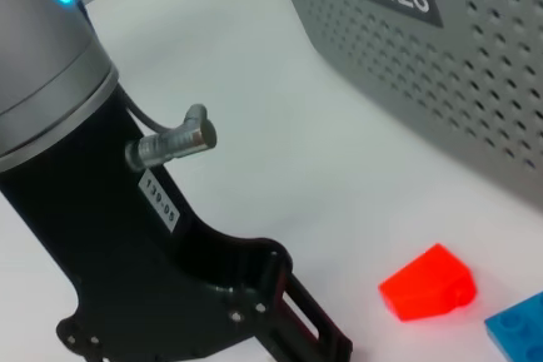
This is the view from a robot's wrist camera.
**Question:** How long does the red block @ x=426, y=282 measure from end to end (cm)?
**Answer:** roughly 3 cm

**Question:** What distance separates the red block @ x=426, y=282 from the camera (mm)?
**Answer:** roughly 296 mm

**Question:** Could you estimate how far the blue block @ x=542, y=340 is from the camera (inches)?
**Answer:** roughly 10 in

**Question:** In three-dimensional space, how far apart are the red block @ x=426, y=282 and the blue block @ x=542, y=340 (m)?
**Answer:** roughly 0.05 m

